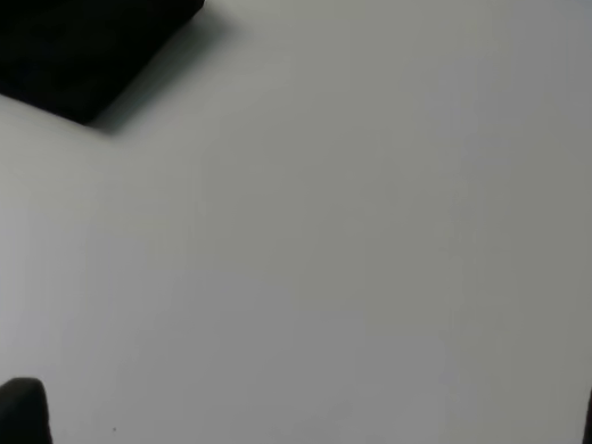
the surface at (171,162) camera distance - 0.474 m
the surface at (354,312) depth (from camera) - 0.416 m
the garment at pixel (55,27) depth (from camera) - 0.528 m
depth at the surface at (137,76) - 0.525 m
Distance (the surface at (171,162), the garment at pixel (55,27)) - 0.153 m
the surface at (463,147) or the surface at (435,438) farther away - The surface at (463,147)
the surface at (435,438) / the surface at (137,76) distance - 0.333 m
